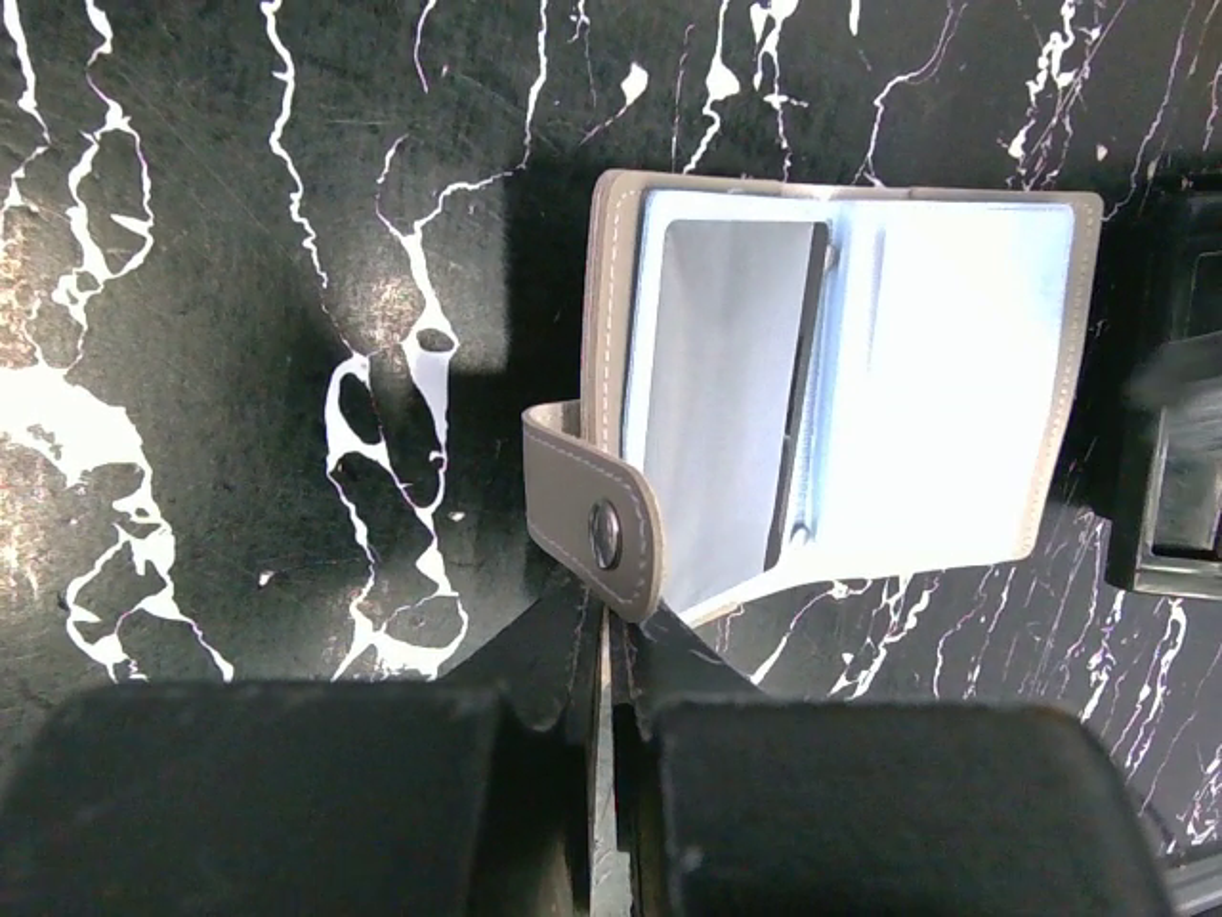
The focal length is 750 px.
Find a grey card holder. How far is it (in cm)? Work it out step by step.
Location: (829, 373)
Endpoints: (799, 583), (818, 186)
Size in the image = sqrt((818 - 799)^2 + (583 - 186)^2) = 397 px
Real size ≈ 9.7 cm
Depth = focal length * real size / size in the image = 750 * 9.7 / 397 = 18.3 cm
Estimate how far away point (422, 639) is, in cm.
16.4
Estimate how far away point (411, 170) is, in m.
0.136
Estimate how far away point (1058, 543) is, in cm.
26.5
